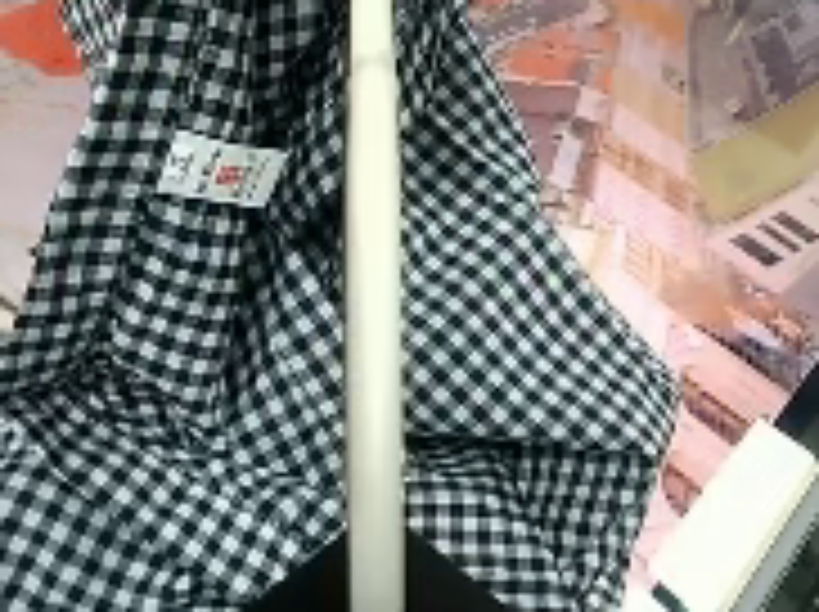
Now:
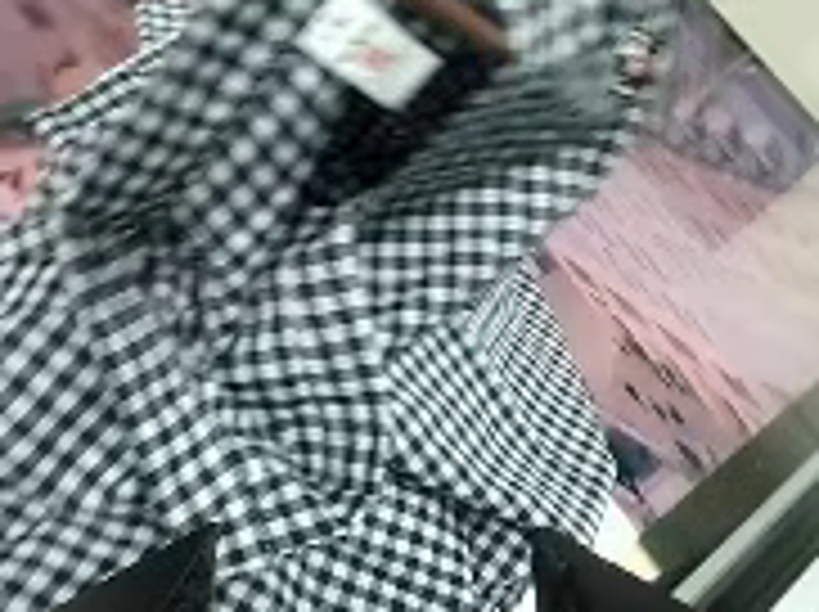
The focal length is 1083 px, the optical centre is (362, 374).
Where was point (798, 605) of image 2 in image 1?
out of view
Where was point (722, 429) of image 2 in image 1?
out of view
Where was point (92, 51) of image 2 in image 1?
hidden
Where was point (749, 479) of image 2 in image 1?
out of view
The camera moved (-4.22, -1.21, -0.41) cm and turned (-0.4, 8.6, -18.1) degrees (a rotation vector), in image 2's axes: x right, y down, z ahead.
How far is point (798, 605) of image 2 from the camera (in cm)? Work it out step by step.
Same point in image 1: out of view, so can't triangulate
Depth by eye ≈ 60.8 cm
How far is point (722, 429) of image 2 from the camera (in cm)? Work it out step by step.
Same point in image 1: out of view, so can't triangulate
Depth by eye ≈ 65.4 cm
